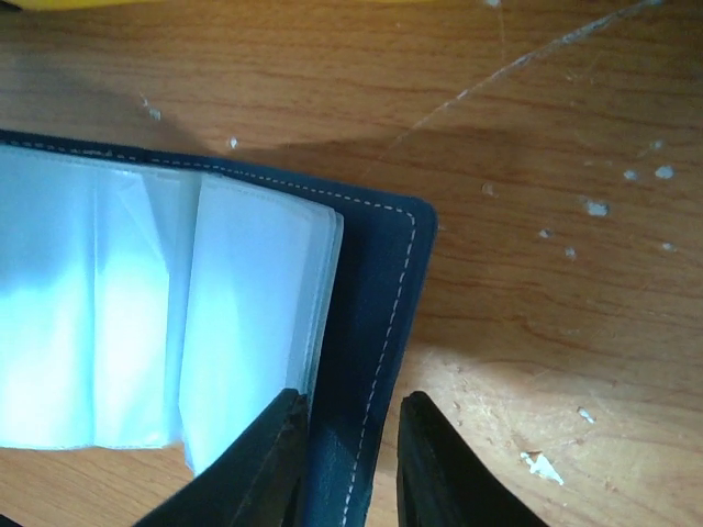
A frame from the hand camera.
Seen from the camera, the surface at <111, 417> lies further off than the surface at <612, 488> by about 0.036 m.
In this image, the depth of the surface at <528, 233> is roughly 0.108 m.
Looking through the camera, the surface at <482, 313> is about 0.116 m away.
The vector from the surface at <528, 233> to the surface at <612, 488> has a length of 0.071 m.
The distance from the camera to the surface at <513, 67> is 0.102 m.
The estimated depth of the surface at <224, 204> from the camera is 0.122 m.
The range from the camera to the surface at <508, 168> is 0.107 m.
